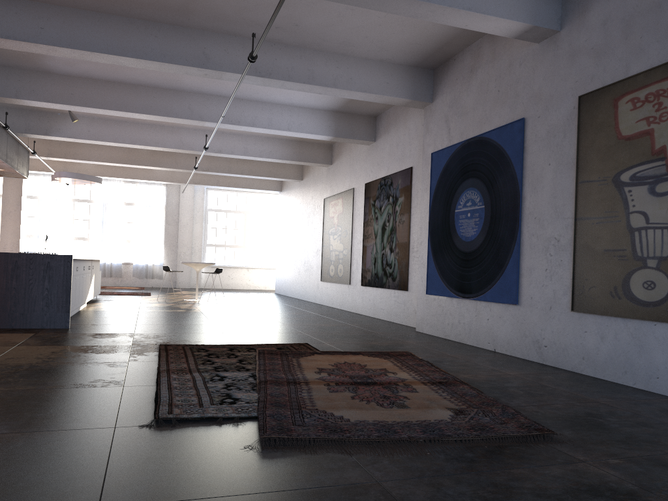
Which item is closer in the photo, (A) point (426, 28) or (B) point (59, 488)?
(B) point (59, 488)

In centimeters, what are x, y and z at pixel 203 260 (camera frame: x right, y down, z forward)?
(-581, -9, 2170)

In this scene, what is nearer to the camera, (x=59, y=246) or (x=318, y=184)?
(x=318, y=184)

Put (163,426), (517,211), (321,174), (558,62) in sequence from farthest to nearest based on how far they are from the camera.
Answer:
(321,174) → (517,211) → (558,62) → (163,426)

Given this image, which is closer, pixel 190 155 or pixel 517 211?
pixel 517 211

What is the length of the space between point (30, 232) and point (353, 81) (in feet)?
52.2

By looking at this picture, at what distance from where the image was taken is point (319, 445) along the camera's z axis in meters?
2.97

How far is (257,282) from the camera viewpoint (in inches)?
878

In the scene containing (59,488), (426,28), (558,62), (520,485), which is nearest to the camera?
(59,488)

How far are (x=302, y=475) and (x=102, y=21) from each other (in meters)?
6.74

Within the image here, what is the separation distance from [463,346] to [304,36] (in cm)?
454

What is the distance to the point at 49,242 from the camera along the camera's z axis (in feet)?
64.4

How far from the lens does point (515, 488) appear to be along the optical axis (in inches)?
97.0

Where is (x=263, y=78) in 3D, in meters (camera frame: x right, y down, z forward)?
(-1.29, -2.52, 7.88)

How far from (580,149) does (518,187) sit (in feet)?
3.35

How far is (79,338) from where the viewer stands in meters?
6.60

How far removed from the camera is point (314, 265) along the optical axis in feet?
50.4

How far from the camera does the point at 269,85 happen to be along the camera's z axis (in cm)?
819

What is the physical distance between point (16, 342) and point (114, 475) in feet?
14.9

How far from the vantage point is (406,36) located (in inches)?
296

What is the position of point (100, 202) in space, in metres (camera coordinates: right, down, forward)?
(-9.02, -2.12, 20.21)

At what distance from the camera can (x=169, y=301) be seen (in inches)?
540

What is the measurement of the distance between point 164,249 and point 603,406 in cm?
1905
